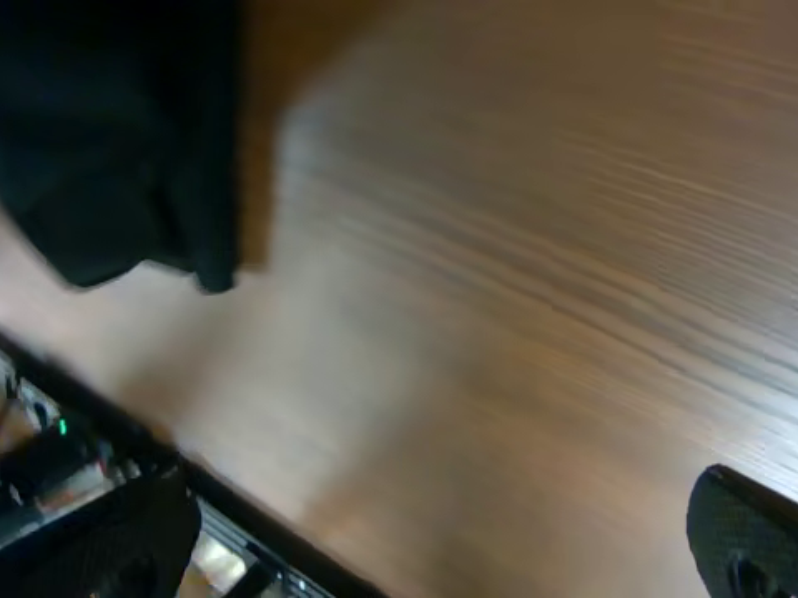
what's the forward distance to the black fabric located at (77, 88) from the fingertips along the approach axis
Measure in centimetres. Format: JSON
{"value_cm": 14.7}
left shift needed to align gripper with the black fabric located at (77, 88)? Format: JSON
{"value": true}
